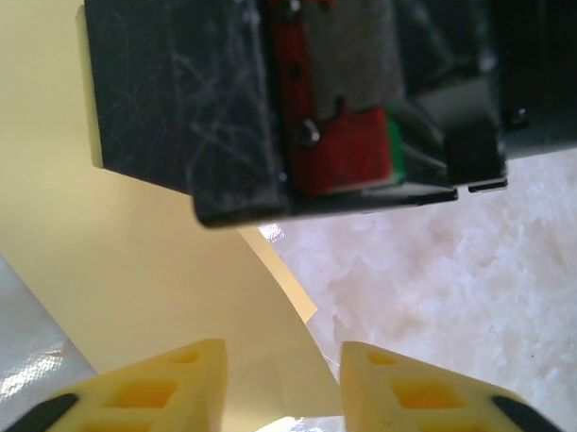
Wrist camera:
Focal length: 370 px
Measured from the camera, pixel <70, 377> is 14 centimetres away.
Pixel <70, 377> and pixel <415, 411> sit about 14 centimetres from each other.
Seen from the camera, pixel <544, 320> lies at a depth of 28 centimetres.
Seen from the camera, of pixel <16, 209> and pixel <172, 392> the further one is pixel <16, 209>.
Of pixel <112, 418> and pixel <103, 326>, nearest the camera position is pixel <112, 418>.
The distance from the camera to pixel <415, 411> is 6 centimetres.
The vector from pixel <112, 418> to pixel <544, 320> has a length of 31 centimetres.
